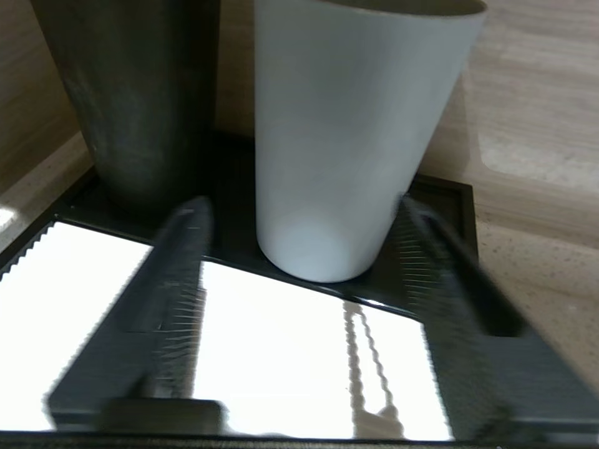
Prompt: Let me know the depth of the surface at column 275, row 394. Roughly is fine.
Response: 6 in

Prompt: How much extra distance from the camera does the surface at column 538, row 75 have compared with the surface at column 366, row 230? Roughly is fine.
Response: 3 in

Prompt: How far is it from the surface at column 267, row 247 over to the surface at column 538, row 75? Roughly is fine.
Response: 7 in

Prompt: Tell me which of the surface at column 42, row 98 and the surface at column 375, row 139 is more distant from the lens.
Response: the surface at column 42, row 98

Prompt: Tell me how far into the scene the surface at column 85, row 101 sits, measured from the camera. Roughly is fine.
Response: 6 in

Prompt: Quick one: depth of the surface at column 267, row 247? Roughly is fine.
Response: 7 in

